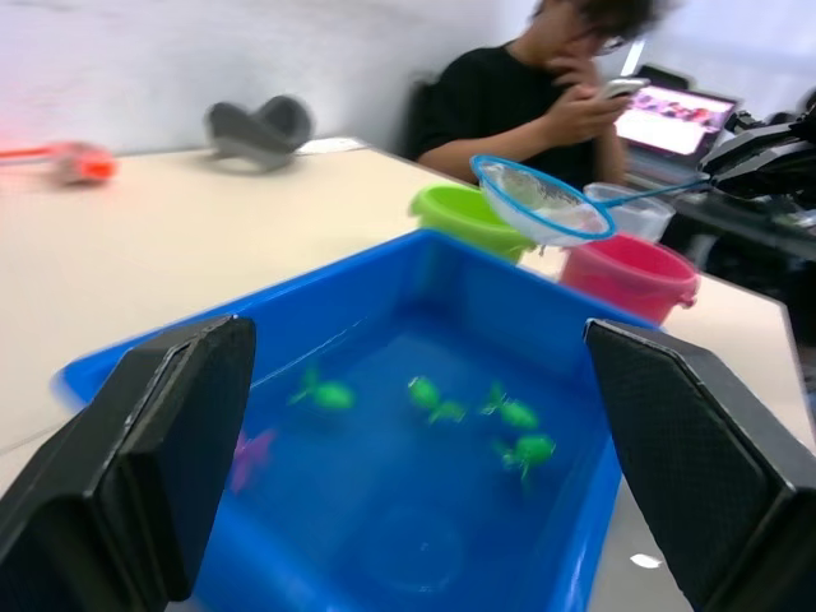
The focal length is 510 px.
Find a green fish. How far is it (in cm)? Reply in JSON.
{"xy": [333, 395], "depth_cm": 30.5}
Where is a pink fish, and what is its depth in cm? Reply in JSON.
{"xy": [250, 455], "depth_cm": 25.3}
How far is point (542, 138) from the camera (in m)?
0.977
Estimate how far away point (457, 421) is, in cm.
30.9
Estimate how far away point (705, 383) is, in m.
0.068
